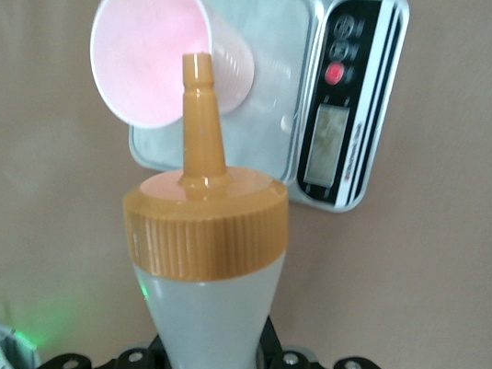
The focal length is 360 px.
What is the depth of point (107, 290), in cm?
40.9
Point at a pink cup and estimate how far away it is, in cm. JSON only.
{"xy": [151, 21], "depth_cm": 19.4}
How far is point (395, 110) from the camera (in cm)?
25.0
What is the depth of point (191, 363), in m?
0.11
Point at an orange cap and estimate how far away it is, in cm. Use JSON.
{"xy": [206, 221], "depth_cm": 8.4}
